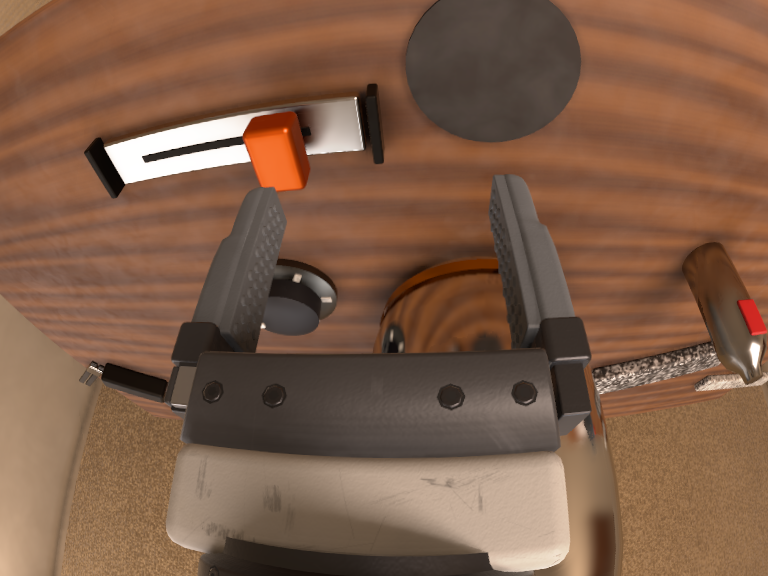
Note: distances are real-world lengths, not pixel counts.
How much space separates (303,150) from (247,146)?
0.042 m

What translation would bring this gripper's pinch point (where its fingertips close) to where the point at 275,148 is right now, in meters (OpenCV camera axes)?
(-0.073, -0.065, 0.126)

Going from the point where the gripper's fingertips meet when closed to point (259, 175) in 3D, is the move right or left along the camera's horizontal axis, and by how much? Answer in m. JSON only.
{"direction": "left", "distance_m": 0.090}

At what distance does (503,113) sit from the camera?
0.274 m

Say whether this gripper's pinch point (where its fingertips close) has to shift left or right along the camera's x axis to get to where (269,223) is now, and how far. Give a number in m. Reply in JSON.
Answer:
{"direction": "left", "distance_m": 0.035}

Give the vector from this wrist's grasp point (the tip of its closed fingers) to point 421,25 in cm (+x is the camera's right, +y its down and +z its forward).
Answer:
(2.5, -14.4, 9.7)

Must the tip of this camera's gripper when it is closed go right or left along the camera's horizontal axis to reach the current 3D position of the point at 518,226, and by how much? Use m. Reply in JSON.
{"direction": "right", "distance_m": 0.036}

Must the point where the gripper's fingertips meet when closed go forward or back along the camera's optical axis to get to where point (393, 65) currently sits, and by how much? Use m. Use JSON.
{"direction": "forward", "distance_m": 0.127}

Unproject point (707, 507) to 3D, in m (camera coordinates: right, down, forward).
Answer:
(1.530, 1.038, 1.247)

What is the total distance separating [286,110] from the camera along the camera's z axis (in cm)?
27.2

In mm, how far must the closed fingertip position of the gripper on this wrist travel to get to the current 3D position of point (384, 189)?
229

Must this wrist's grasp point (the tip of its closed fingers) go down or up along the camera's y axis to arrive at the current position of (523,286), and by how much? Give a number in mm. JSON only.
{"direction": "down", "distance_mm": 29}

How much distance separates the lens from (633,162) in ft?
0.993

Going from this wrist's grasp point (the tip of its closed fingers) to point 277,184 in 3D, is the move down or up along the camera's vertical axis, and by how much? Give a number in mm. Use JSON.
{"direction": "up", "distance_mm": 46}

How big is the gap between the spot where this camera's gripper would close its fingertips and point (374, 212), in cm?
24.8

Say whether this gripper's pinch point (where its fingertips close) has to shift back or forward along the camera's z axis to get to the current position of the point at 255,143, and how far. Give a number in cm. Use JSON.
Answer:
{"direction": "forward", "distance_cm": 12.2}

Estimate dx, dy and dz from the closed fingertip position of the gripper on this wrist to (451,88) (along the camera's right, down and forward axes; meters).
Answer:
(0.049, -0.114, 0.134)

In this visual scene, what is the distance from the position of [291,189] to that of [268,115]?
0.189ft

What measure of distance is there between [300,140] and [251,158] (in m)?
0.037

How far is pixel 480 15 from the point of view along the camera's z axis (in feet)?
0.703
